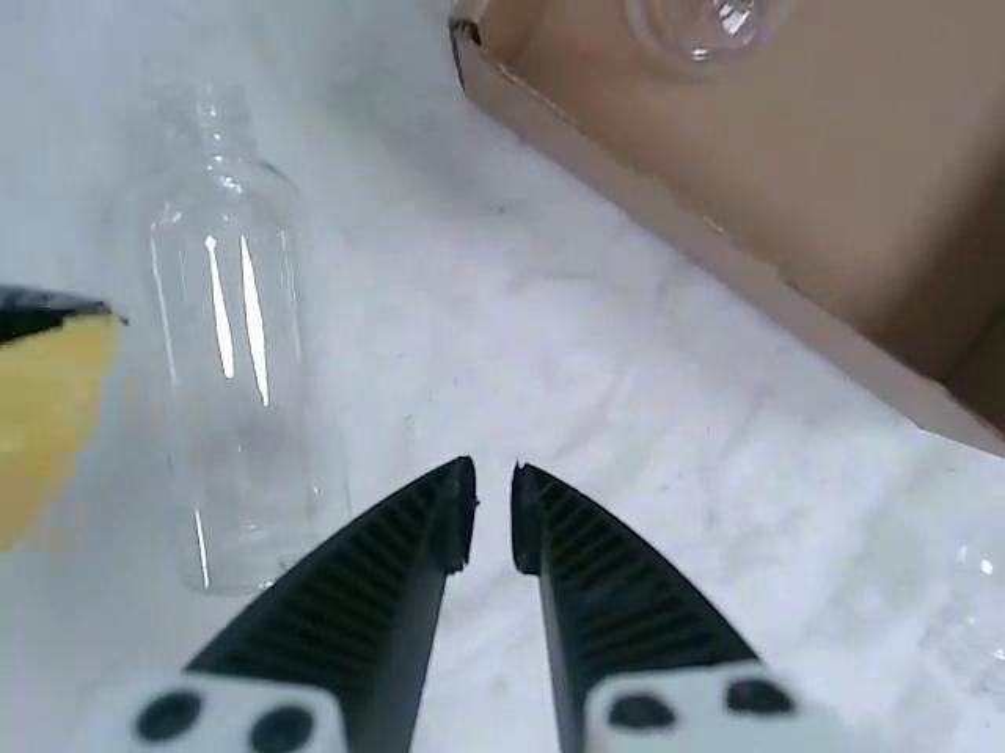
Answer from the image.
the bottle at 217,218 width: 3.9 cm.
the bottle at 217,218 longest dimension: 13.4 cm.
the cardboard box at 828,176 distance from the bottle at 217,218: 15.9 cm.
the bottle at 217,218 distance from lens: 18.1 cm.
